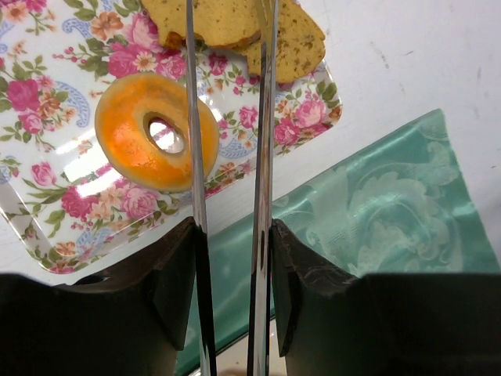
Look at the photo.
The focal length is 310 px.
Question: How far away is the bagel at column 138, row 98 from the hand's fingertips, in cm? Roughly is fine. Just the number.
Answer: 13

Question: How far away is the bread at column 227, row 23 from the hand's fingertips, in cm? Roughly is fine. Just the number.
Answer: 16

